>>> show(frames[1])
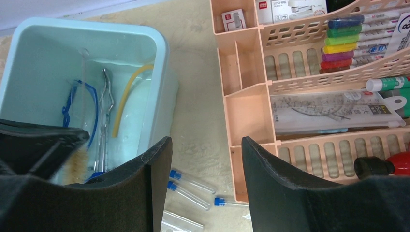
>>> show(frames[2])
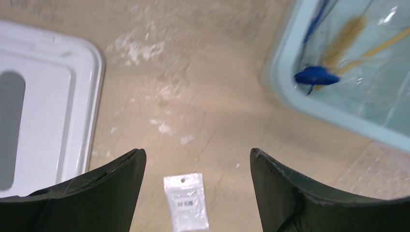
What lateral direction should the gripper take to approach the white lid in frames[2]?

left

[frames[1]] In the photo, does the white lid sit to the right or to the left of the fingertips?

right

